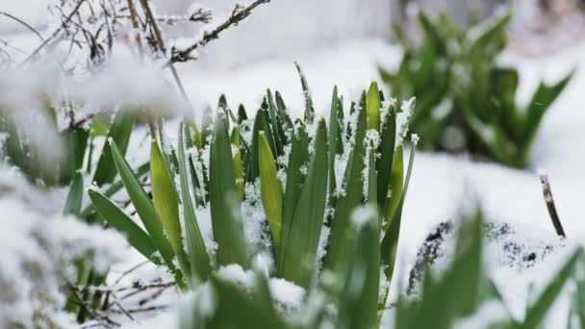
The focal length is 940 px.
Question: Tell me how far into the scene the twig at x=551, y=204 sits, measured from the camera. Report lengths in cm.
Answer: about 67.4 cm

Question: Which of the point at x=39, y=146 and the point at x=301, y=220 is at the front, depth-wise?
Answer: the point at x=301, y=220

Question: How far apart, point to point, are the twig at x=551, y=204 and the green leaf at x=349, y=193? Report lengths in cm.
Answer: about 16.2 cm

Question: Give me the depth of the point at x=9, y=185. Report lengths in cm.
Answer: about 54.8 cm

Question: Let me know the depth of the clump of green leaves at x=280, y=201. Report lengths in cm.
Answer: about 63.5 cm

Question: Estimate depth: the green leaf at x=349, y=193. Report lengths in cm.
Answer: about 61.0 cm

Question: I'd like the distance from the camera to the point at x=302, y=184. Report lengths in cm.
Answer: about 62.2 cm

